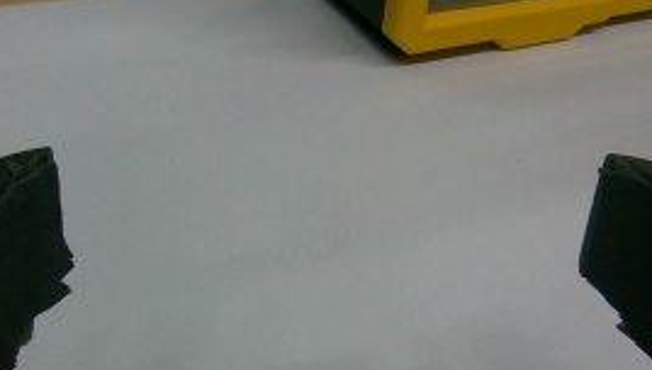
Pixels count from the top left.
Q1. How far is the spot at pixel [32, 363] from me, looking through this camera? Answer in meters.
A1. 0.156

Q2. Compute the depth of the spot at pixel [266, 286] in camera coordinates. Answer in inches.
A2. 7.3

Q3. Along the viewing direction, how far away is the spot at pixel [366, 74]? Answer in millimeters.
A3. 299

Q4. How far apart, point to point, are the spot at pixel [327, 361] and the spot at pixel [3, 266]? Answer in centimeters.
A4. 11.5

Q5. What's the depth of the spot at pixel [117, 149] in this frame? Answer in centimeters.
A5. 23.6

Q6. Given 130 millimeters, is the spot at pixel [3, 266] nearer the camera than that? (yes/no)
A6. yes

